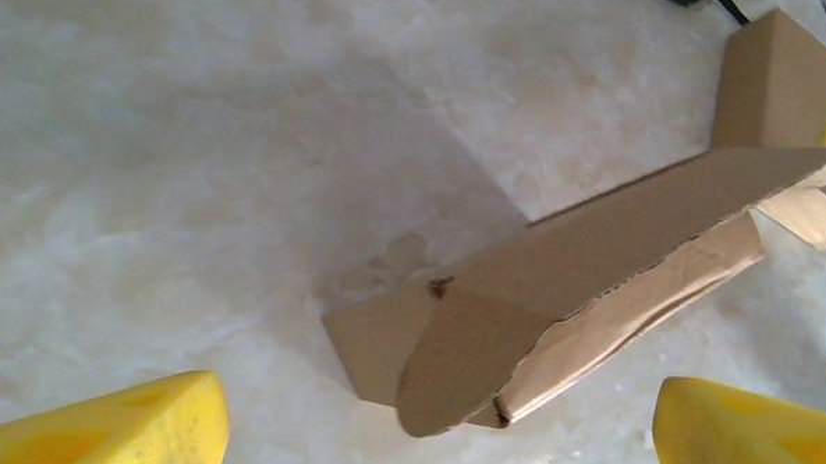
Tell me whether the jaws would still fall short of the box located at 481,340 once pushed 4 in along their axis. no
How far should you strafe to line up with the box located at 481,340 (inches)? right: 0.4 in
